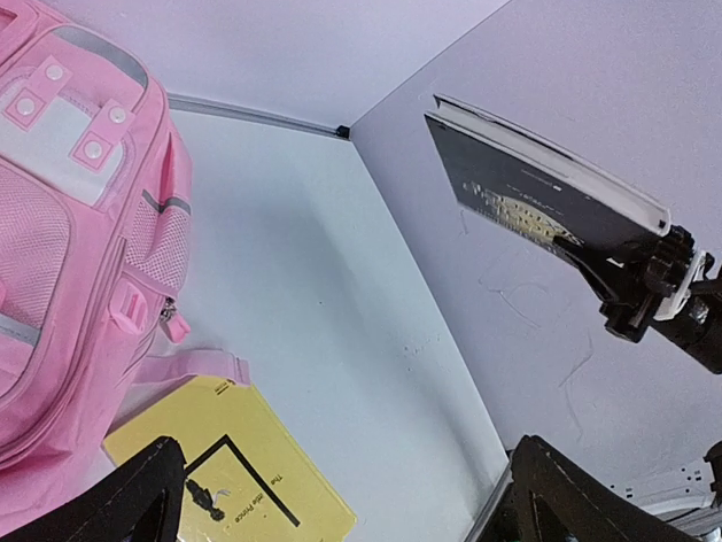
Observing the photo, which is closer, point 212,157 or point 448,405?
point 212,157

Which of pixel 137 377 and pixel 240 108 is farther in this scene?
pixel 240 108

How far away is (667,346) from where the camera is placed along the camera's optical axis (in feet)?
1.659

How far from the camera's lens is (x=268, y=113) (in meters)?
0.614

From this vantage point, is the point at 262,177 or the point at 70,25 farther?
the point at 262,177

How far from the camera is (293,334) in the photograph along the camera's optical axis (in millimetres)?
428

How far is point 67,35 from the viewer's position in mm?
213

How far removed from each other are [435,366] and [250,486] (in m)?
0.384

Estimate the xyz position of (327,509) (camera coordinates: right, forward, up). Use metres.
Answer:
(-0.031, 0.332, -0.232)

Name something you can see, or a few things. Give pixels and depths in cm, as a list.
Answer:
- table (305, 258): 50.4 cm

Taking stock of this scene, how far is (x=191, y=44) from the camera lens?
1.336 ft

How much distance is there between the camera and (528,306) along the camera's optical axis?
642 millimetres

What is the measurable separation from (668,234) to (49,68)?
421 mm

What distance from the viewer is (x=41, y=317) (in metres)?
0.159

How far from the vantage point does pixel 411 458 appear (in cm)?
46.8

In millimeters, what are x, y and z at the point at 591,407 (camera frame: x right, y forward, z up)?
(411, 586, -243)

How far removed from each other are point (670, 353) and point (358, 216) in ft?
1.928

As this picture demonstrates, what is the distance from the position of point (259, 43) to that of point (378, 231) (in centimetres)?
36.3
